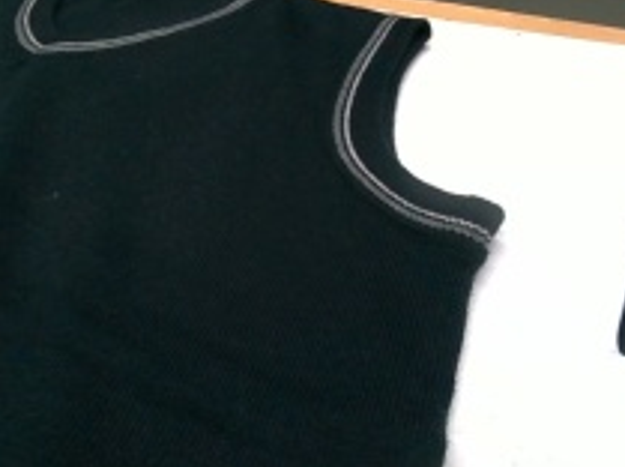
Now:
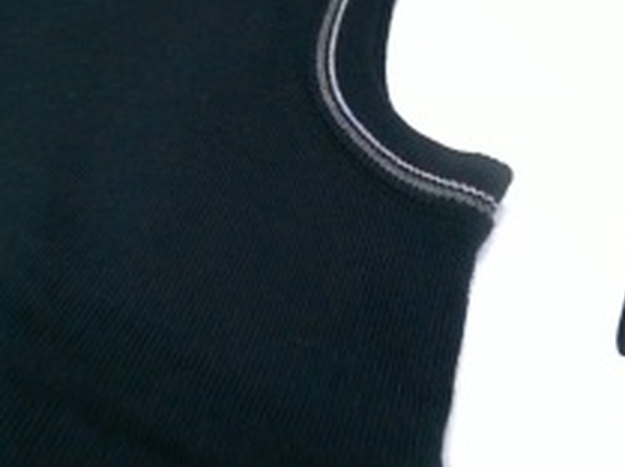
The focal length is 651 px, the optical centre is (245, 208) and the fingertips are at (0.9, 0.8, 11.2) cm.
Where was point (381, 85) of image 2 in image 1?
[389, 145]
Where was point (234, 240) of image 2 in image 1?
[265, 262]
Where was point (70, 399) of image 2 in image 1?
[129, 378]
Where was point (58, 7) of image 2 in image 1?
[110, 82]
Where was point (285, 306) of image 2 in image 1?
[310, 312]
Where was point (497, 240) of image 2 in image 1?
[492, 266]
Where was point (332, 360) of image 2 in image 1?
[352, 353]
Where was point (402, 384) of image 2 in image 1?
[411, 371]
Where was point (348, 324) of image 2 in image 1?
[364, 326]
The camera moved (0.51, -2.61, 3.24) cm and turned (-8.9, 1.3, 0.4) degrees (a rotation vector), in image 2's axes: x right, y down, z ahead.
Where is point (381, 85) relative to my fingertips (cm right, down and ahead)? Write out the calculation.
In image 1: (389, 145)
Lens distortion: small
Corrected for the turn = (389, 145) rotated by (8.9, -1.3, -0.4) degrees = (377, 40)
Disparity in y = 40 - 85 = -45 px
Pixels from centre = 40 - 208 = -168 px
Depth = (focal length · move down - pixels from centre · move ahead) / disparity = (651 · (-2.61) - (-168) · 3.24) / (-45) = (-1699.11 - (-544.32)) / (-45) = -1154.79 / (-45) = 25.7 cm
Right of the camera = (x - centre x) · depth / focal length = (381 - 245) · 25.7 / 651 = 5.4 cm
Down from the camera = (y - centre y) · depth / focal length = (85 - 208) · 25.7 / 651 = -4.9 cm
Offset = (right, down, depth) - fingertips = (5.4, -4.9, 25.7) - (0.9, 0.8, 11.2) = (4.5, -5.7, 14.5) cm
Between the fingers? no
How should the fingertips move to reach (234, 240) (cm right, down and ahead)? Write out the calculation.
In image 1: (265, 262)
Lens distortion: small
Corrected for the turn = (265, 262) rotated by (8.9, -1.3, -0.4) degrees = (250, 161)
Disparity in y = 161 - 240 = -79 px
Pixels from centre = 161 - 208 = -47 px
Depth = (focal length · move down - pixels from centre · move ahead) / disparity = (651 · (-2.61) - (-47) · 3.24) / (-79) = (-1699.11 - (-152.28)) / (-79) = -1546.83 / (-79) = 19.6 cm
Right of the camera = (x - centre x) · depth / focal length = (234 - 245) · 19.6 / 651 = -0.3 cm
Down from the camera = (y - centre y) · depth / focal length = (240 - 208) · 19.6 / 651 = 1.0 cm
Offset = (right, down, depth) - fingertips = (-0.3, 1.0, 19.6) - (0.9, 0.8, 11.2) = (-1.2, 0.2, 8.4) cm
Between the fingers? no
